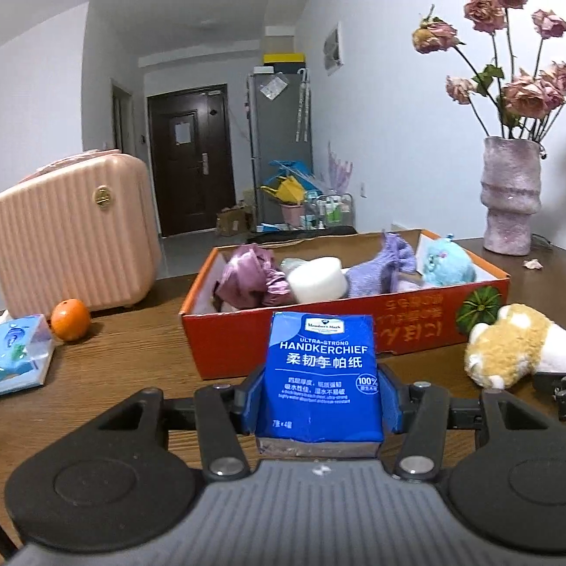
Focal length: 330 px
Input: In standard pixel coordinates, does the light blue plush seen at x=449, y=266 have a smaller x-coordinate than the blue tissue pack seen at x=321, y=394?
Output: no
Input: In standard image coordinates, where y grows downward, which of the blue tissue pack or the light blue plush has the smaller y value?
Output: the light blue plush
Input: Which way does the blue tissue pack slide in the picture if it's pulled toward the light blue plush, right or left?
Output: right
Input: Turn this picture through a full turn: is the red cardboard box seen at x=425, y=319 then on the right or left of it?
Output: right
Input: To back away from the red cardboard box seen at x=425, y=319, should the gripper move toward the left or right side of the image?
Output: left
